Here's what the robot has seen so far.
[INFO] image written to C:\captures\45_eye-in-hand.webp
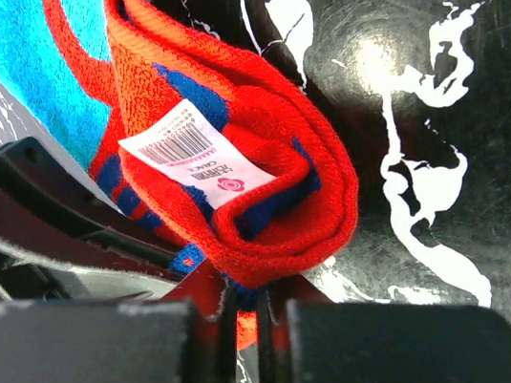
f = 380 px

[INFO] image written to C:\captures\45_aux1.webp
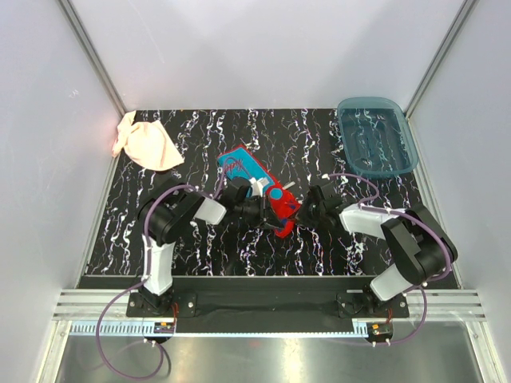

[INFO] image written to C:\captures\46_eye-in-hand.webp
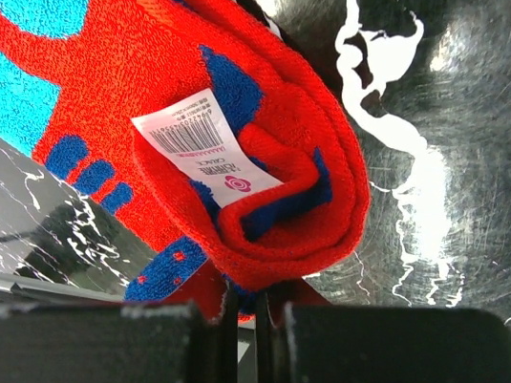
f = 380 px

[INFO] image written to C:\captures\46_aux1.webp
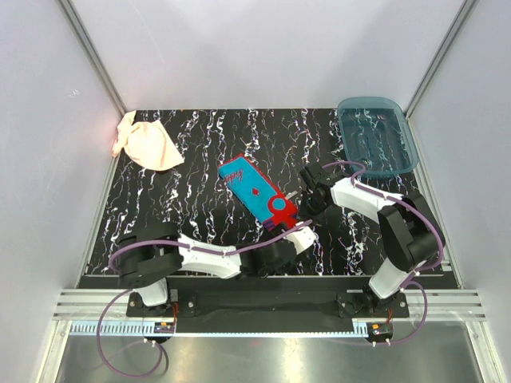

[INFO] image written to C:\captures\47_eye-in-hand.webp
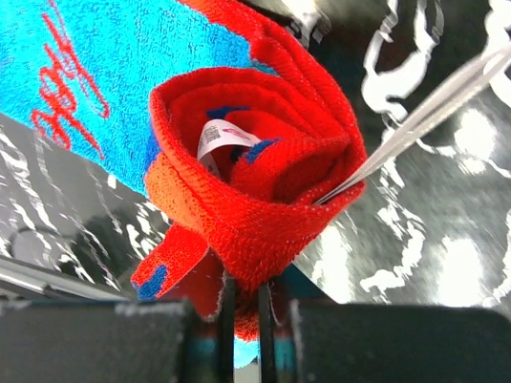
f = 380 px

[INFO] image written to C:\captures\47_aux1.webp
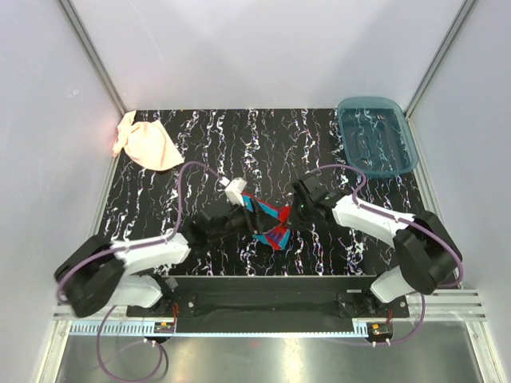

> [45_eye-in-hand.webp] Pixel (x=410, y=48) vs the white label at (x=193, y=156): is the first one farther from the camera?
no
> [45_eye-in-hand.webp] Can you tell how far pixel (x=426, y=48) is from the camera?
90 mm
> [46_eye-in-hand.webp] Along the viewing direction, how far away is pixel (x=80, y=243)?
270 mm
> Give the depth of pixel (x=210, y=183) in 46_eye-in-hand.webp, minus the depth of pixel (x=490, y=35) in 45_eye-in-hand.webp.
45 mm
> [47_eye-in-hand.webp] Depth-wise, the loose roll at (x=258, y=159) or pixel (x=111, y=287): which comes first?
the loose roll at (x=258, y=159)
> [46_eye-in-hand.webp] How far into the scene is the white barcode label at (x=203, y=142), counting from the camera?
127 mm
